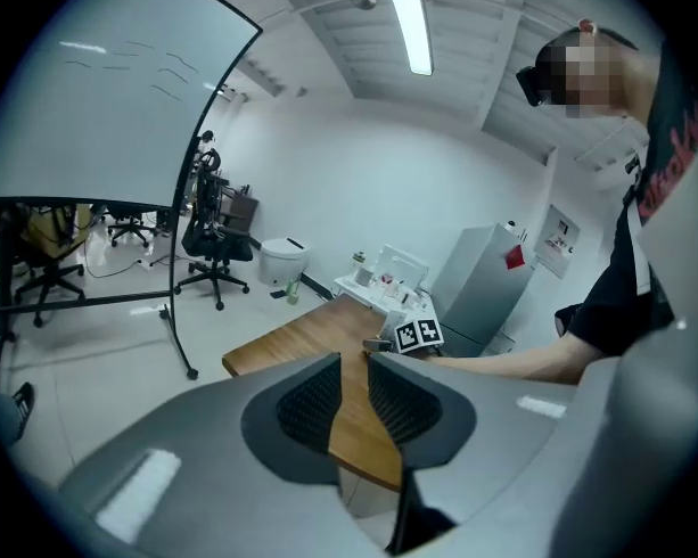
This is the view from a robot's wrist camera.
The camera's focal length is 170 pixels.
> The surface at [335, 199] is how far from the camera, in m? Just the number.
1.96
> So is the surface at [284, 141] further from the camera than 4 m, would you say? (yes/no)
No
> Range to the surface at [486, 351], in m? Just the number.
1.40
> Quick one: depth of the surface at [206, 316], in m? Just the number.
1.21
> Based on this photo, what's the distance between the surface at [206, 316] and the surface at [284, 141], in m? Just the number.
2.55
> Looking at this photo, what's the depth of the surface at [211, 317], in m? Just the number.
1.22
